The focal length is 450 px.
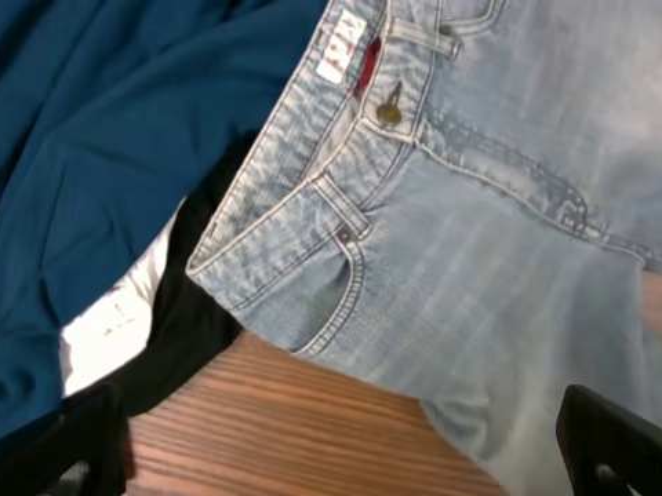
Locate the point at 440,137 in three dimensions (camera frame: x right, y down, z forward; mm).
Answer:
(82, -83, 333)

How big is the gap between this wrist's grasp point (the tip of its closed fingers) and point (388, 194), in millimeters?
250

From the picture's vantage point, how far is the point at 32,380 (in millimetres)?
313

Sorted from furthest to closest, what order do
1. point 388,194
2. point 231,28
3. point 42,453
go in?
point 388,194, point 231,28, point 42,453

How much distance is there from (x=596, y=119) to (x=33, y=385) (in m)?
0.455

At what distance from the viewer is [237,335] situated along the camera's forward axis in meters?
0.334

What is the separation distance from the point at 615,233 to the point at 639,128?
0.083 metres

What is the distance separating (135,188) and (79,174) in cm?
3.7

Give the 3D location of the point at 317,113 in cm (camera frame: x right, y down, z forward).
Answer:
(-0.9, -9.1, 30.5)

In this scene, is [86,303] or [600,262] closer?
[86,303]

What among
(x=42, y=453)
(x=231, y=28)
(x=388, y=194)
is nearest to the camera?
(x=42, y=453)

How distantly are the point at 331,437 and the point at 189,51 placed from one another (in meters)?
0.293

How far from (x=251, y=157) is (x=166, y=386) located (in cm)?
17.6

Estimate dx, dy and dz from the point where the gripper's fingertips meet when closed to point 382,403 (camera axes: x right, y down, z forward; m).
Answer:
(0.038, 0.086, 0.250)

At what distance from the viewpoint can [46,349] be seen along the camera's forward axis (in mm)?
310

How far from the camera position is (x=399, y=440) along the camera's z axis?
1.139 ft

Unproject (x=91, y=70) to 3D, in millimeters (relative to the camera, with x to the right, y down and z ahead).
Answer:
(-156, -116, 295)

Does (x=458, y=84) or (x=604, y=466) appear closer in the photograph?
(x=604, y=466)

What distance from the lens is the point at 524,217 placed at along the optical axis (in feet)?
1.113

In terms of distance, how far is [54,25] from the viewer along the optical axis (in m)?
0.295

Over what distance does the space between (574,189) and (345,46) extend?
0.204 meters

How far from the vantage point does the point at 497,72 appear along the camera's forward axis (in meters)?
0.332

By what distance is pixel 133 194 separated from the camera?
0.976ft

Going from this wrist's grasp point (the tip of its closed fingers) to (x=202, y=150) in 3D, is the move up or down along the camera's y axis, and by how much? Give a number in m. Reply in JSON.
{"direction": "up", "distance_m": 0.098}

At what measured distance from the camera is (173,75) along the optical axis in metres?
0.294

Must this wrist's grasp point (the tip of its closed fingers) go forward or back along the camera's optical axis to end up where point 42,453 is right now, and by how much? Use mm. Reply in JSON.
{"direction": "back", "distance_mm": 23}

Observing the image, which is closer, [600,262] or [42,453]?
[42,453]
